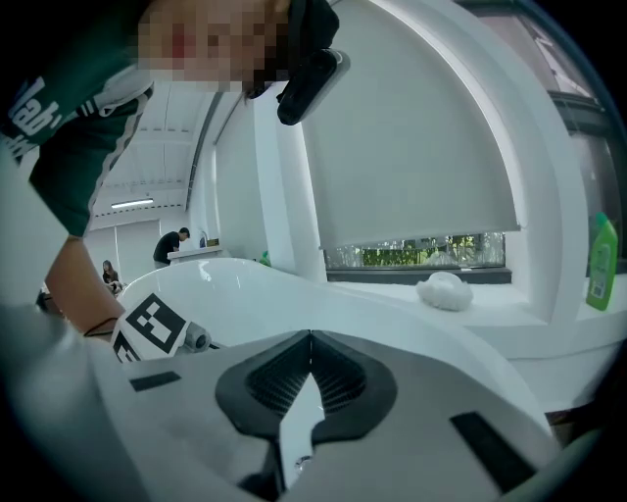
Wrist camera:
Q: i need the depth for pixel (x=212, y=159)
Use a full sentence.
A: Looking through the camera, pixel (x=212, y=159) is about 167.5 cm away.
Q: pixel (x=227, y=315) further than 41 cm from cam
Answer yes or no.
A: Yes
Q: So how much further back is pixel (x=309, y=156) than pixel (x=429, y=133), then? Use a full sentence.
A: Along the depth axis, pixel (x=309, y=156) lies beyond pixel (x=429, y=133) by 33.6 cm.
Q: How far back from pixel (x=265, y=322) is pixel (x=250, y=177) along the optical axis? Use a full sentence.
A: Relative to the camera, pixel (x=250, y=177) is deeper than pixel (x=265, y=322) by 46.6 cm.
Q: Give me the direct distance from pixel (x=341, y=267) to pixel (x=227, y=315). Use a full sentence.
A: A string stretched from pixel (x=341, y=267) to pixel (x=227, y=315) would measure 67.2 cm.
Q: Can you tell how far pixel (x=341, y=267) is from the camera? Use a full sentence.
A: Relative to the camera, pixel (x=341, y=267) sits at a depth of 85.1 cm.
